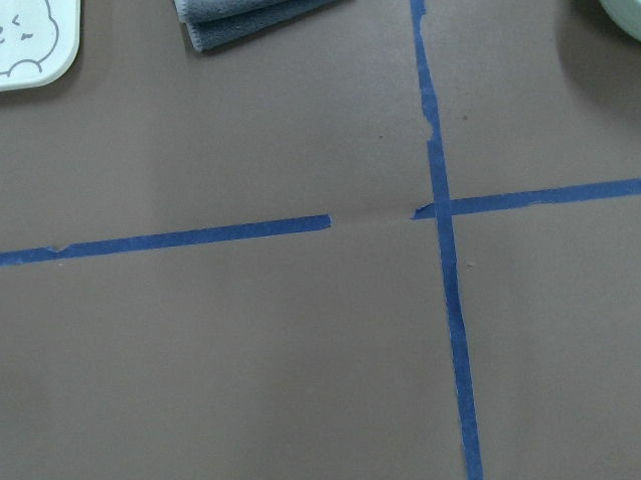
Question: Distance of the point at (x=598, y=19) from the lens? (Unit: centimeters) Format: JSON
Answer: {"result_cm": 29.7}

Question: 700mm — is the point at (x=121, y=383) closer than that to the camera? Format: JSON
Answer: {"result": true}

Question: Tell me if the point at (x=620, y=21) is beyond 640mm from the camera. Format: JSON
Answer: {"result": false}

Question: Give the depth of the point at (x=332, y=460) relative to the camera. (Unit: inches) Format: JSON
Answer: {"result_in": 11.4}

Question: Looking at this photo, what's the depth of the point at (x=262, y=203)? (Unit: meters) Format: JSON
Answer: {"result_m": 0.312}

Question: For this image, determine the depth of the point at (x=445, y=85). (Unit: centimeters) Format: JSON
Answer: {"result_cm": 30.5}

